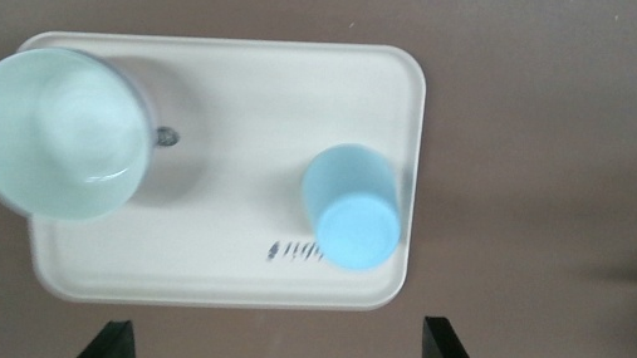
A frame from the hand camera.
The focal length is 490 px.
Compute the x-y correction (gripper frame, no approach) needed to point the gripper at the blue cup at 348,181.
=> Right: 35 millimetres; up: 22 millimetres
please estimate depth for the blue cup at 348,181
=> 333 millimetres
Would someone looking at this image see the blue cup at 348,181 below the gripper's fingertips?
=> No
